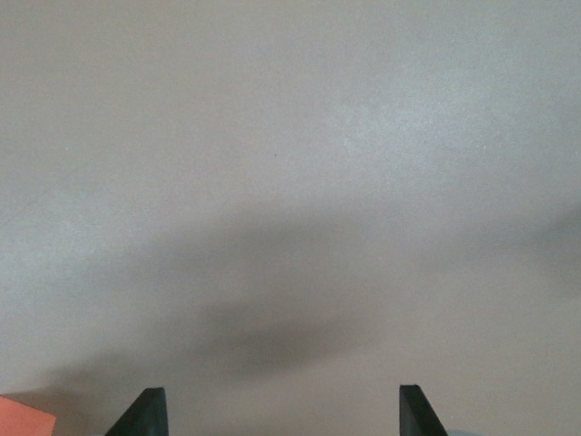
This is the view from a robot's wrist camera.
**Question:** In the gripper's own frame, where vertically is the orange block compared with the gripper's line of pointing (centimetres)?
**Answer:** 11.7 cm down

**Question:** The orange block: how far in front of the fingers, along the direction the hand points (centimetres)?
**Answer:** Approx. 16.3 cm

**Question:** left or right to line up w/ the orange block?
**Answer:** Left

